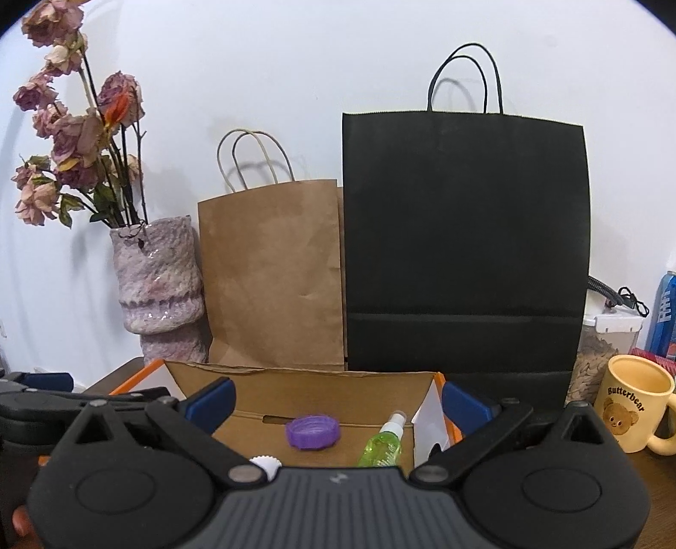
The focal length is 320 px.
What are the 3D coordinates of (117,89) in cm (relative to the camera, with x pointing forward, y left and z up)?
(23.3, 23.1, 20.4)

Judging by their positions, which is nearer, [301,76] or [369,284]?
[369,284]

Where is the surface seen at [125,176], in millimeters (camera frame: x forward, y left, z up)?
(346, 286, 141)

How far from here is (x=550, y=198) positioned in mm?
247

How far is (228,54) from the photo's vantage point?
39.3cm

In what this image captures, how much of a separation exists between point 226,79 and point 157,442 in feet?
1.63

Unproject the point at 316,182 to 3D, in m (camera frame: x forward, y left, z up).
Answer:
(0.356, 0.025, 0.106)

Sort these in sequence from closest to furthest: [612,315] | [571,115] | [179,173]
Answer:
[612,315] < [571,115] < [179,173]

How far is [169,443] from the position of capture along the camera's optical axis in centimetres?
6.4

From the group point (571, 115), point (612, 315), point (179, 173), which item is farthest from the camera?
point (179, 173)

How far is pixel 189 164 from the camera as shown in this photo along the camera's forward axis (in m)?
0.44

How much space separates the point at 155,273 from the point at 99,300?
13.72 inches

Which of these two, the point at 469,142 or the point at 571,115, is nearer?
the point at 469,142

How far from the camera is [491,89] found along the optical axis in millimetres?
333

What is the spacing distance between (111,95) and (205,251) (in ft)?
0.83

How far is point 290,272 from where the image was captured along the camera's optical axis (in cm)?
36.5

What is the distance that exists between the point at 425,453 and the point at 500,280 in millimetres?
173

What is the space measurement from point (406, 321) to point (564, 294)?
0.551 feet

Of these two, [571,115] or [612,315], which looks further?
[571,115]

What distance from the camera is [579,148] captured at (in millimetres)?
228

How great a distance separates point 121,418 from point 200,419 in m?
0.03

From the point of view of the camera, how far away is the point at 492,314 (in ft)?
0.92

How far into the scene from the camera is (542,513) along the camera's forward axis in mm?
34
